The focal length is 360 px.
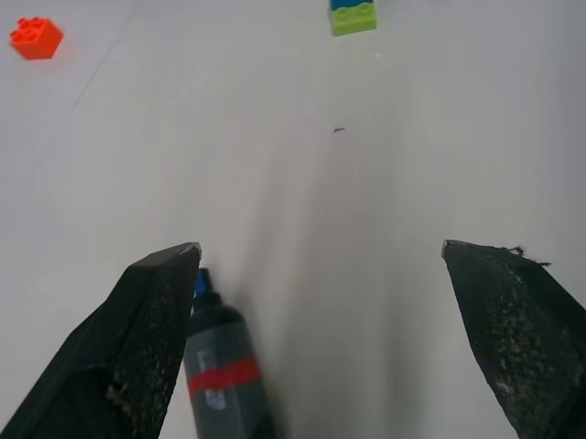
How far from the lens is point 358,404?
0.166 metres

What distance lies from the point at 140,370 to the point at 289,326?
12.8 cm

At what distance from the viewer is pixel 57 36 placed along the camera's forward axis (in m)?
0.336

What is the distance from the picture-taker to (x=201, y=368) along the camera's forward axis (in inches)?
6.40

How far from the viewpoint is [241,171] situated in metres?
0.233

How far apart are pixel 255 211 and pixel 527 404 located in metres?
0.170

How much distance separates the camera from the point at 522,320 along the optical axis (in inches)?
2.70

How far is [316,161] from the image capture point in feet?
0.738

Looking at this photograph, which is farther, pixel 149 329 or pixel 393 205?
pixel 393 205

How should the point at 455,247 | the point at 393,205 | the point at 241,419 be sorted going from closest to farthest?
the point at 455,247
the point at 241,419
the point at 393,205

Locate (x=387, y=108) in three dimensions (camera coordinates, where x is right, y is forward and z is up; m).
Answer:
(0.060, 0.229, 0.072)

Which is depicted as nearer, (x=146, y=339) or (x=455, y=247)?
(x=146, y=339)

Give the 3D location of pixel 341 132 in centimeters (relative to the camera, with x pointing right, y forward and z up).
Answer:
(3.0, 22.9, 5.6)

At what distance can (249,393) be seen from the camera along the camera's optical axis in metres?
0.157

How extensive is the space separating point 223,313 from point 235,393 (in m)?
0.036

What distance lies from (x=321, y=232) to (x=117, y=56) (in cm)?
25.0

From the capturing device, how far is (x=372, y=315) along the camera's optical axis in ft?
0.589

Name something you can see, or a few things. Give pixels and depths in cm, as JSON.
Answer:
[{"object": "screwdriver", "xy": [220, 365], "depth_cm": 16.1}]
